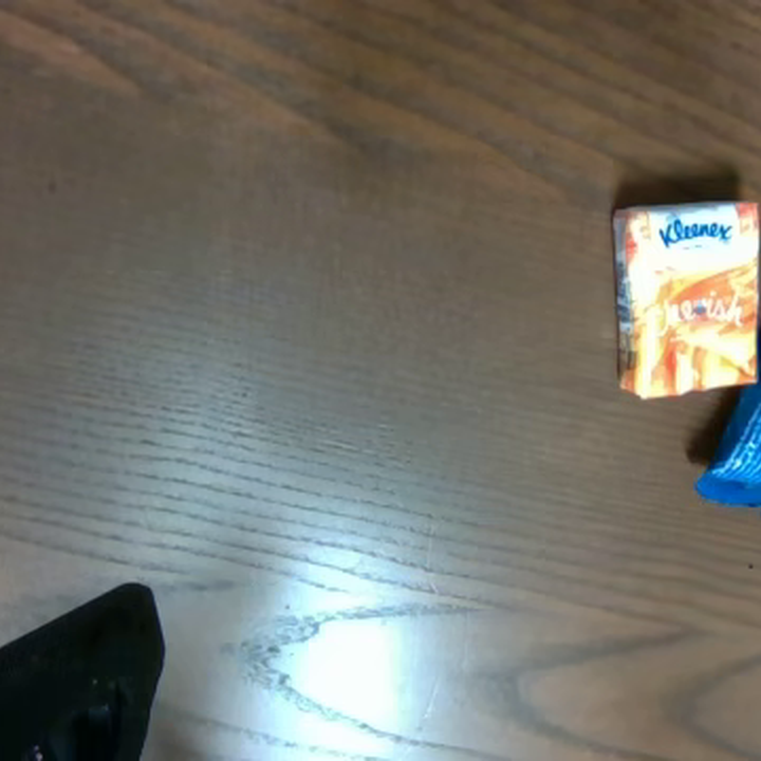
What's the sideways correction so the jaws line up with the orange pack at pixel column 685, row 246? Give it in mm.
77 millimetres to the right
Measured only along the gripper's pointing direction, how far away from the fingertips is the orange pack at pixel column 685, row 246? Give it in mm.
approx. 185 millimetres
